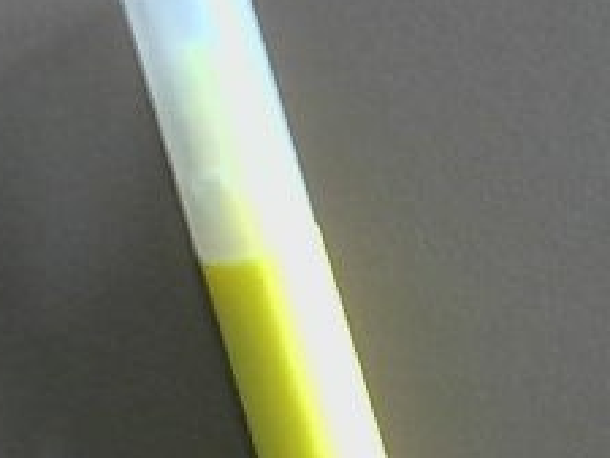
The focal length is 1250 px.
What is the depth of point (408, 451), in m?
0.164
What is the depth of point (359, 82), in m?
0.163
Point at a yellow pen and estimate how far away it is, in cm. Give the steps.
Pixel: (193, 17)
Opposite edges: (233, 369), (347, 335)
Span in pixels = sqrt((347 - 233)^2 + (369 - 335)^2) = 119 px
True span: about 1.5 cm
Depth = focal length * true span / span in pixels = 1250 * 1.5 / 119 = 15.8 cm
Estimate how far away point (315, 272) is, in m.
0.153
